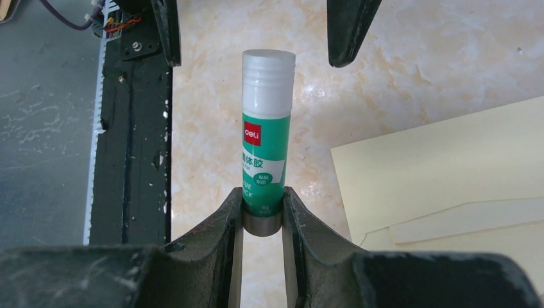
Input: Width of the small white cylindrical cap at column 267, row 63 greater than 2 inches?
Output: no
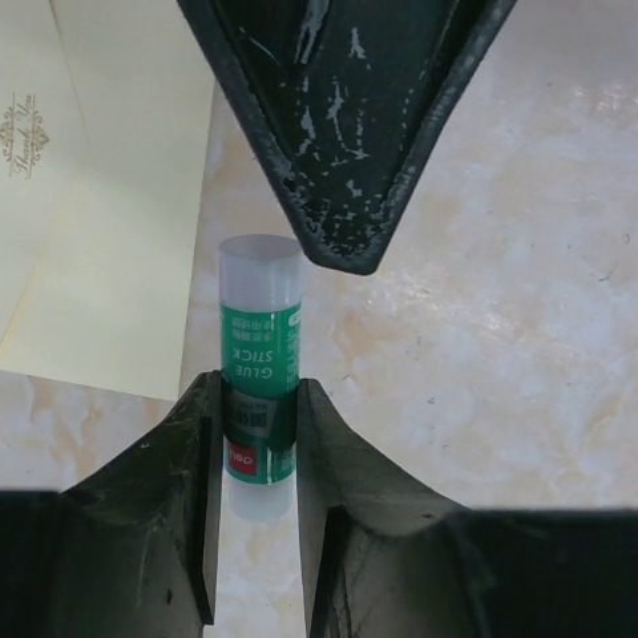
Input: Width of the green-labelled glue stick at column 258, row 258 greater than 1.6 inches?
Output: no
